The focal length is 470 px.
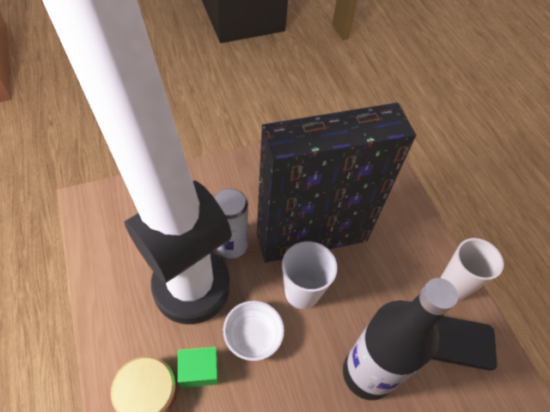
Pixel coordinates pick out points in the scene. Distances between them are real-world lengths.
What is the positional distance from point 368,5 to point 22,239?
2074 mm

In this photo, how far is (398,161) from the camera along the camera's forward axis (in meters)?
0.621

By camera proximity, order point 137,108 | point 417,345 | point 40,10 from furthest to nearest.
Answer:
point 40,10
point 417,345
point 137,108

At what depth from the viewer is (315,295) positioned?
673 millimetres

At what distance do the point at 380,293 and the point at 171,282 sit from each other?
1.088 feet

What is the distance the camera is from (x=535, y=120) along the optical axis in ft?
7.132

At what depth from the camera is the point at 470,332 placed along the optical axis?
2.375 feet

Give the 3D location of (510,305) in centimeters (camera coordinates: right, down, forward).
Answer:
(82.3, 34.8, 167.4)

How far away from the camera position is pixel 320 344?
27.89 inches

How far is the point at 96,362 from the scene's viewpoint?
675 millimetres

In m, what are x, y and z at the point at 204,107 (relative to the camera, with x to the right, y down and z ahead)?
(-0.319, -0.441, 2.107)

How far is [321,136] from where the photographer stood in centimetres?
56.9

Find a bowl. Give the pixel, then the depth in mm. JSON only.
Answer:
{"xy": [253, 330], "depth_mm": 709}

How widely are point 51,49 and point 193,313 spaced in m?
2.066

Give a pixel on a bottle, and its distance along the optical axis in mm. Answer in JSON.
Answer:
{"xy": [398, 342], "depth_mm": 501}

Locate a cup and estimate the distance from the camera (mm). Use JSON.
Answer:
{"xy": [476, 263], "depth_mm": 731}

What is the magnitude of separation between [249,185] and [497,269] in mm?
424

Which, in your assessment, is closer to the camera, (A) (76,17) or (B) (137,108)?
(A) (76,17)

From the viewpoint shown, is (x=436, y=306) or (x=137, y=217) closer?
(x=436, y=306)

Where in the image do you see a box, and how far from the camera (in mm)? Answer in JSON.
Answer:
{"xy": [328, 176], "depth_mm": 607}

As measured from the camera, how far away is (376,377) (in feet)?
1.887
